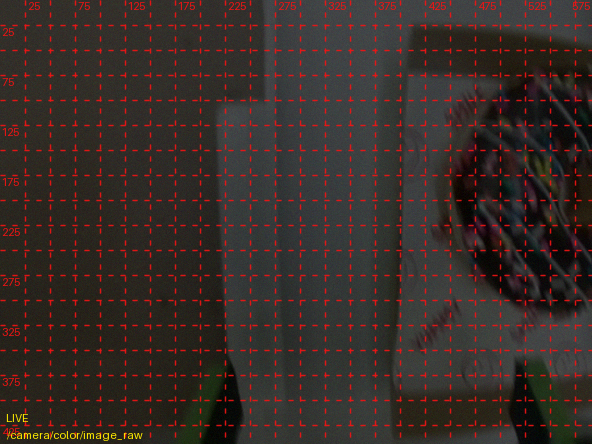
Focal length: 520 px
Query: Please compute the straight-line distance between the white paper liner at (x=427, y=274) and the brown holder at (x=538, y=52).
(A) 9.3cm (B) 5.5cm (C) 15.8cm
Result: (A) 9.3cm
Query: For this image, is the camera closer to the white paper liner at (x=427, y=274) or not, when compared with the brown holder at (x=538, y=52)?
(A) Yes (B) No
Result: (B) No
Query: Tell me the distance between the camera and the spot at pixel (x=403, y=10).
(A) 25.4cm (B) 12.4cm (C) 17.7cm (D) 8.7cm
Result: (C) 17.7cm
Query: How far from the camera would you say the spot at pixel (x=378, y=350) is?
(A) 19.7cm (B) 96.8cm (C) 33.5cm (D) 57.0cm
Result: (A) 19.7cm
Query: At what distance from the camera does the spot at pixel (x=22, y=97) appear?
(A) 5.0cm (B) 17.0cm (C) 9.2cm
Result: (B) 17.0cm
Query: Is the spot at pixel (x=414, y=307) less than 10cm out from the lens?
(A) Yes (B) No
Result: (B) No
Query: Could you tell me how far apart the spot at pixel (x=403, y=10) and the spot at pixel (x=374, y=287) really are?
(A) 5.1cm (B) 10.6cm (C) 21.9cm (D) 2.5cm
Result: (B) 10.6cm
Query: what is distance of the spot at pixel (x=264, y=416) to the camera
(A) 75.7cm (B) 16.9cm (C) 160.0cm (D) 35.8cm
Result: (B) 16.9cm
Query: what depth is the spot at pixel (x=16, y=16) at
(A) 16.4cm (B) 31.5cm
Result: (A) 16.4cm
